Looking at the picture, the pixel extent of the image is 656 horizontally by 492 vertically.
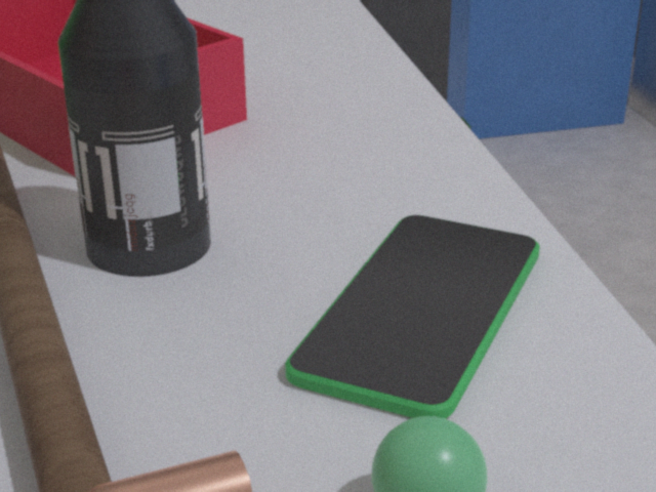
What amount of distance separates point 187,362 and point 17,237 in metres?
0.114

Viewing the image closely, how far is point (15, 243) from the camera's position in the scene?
0.512 metres

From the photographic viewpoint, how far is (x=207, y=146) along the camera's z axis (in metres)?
0.668

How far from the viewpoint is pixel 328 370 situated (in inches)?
17.76

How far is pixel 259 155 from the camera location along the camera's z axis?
65.5 centimetres

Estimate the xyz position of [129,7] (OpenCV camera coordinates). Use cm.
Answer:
(-8.7, -10.5, 48.0)

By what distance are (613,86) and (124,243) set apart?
2424 millimetres

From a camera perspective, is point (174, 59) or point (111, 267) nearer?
point (174, 59)

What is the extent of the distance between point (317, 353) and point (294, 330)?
3.2 cm

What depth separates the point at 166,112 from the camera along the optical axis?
0.497 m

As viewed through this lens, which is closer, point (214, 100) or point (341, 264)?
point (341, 264)

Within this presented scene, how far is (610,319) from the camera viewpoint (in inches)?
19.60

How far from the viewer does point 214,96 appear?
26.63 inches

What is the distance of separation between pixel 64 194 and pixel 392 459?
0.316m

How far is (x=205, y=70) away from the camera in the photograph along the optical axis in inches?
26.14

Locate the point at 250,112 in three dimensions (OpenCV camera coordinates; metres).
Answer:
(-0.051, -0.087, 0.714)
